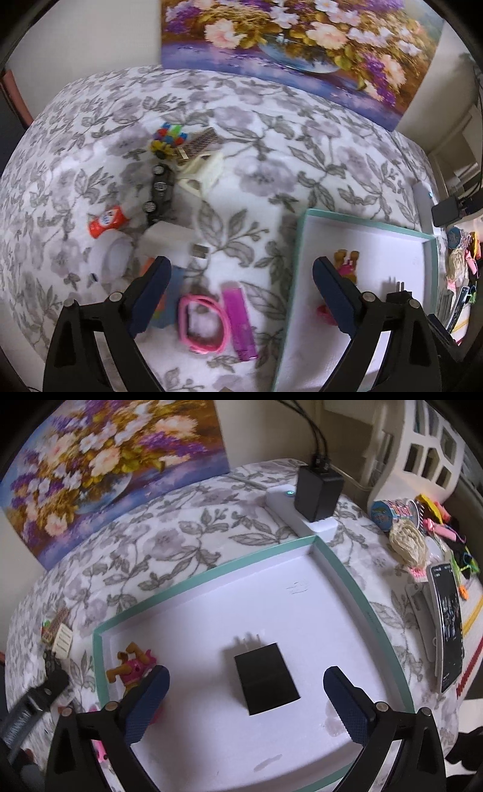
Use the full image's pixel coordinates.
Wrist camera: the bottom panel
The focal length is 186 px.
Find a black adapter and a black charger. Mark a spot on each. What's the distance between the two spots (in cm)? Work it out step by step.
Black adapter: pixel (317, 491), depth ≈ 15.3 cm
Black charger: pixel (266, 677), depth ≈ 13.6 cm
Gap across the image ≈ 18.8 cm
Depth gap = 15.3 - 13.6 = 1.7 cm
Distance = √(gap across the image² + depth gap²) = √(18.8² + 1.7²) = 18.9 cm
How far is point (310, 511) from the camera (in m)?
0.18
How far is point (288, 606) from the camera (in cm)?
18.6
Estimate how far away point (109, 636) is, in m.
0.19
